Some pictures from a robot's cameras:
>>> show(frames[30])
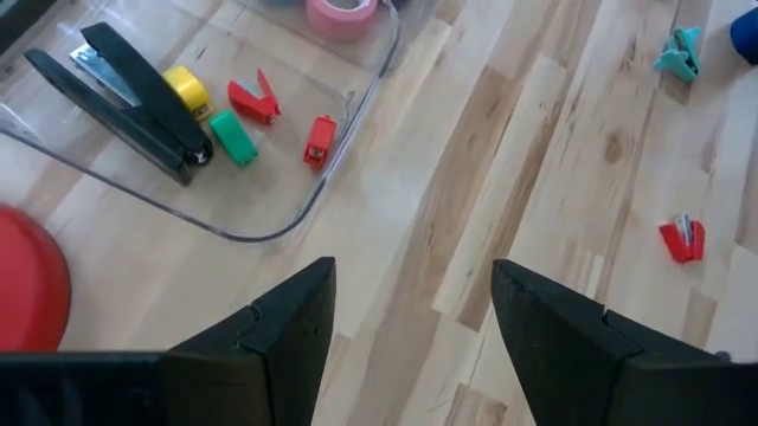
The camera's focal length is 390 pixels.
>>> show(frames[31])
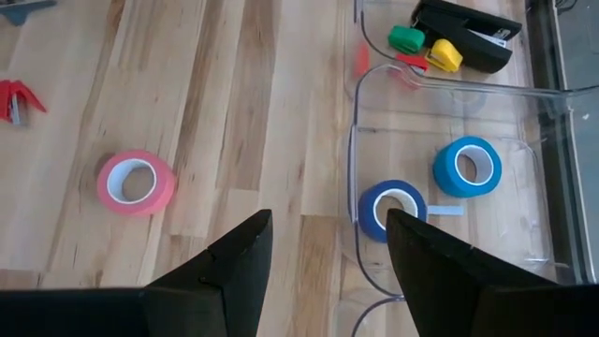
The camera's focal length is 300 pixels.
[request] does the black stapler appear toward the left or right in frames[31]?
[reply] right
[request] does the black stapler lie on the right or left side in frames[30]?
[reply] left
